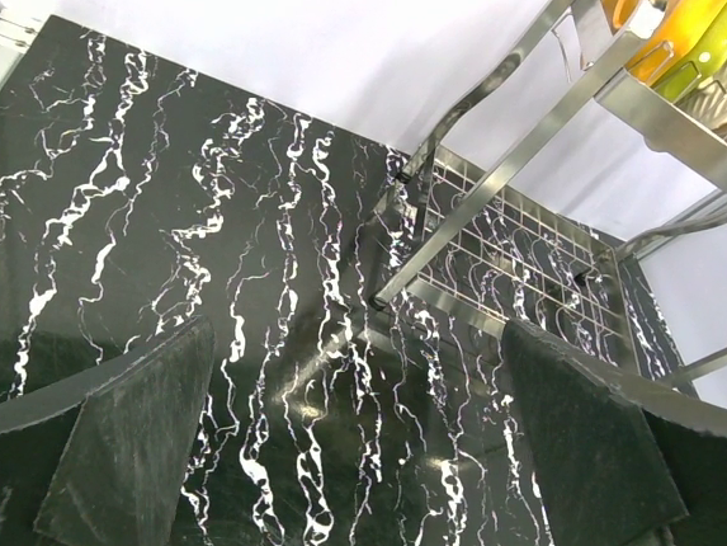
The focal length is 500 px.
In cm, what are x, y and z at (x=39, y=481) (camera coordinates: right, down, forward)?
(-4.5, 2.9, 6.8)

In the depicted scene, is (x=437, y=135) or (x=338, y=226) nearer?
(x=338, y=226)

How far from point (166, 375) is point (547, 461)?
0.090 meters

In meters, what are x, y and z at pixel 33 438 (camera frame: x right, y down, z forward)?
(-0.044, 0.022, 0.067)

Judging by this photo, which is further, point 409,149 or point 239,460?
point 409,149

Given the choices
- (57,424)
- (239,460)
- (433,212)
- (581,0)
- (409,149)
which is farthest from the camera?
(409,149)

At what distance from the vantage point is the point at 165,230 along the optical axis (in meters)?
0.534

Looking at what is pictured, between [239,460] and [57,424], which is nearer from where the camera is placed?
[57,424]

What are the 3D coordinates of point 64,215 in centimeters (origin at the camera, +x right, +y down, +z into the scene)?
(-29.8, -5.7, 48.9)

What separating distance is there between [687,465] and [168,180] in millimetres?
588

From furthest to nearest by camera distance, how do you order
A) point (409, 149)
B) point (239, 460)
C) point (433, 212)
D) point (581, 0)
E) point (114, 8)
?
1. point (409, 149)
2. point (433, 212)
3. point (114, 8)
4. point (581, 0)
5. point (239, 460)

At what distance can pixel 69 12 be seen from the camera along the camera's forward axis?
2.056ft

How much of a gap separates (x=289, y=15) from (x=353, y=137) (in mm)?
207

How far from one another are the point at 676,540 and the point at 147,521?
0.096 meters

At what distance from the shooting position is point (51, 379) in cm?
40.8

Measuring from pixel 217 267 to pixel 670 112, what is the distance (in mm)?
447

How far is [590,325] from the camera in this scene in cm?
81.7

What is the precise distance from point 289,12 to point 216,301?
392 mm

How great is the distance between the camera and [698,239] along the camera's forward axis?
95.6cm

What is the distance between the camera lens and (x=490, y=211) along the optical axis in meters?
0.857

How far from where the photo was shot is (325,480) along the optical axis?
1.544ft

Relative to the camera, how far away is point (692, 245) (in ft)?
3.160

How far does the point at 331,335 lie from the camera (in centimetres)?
56.3
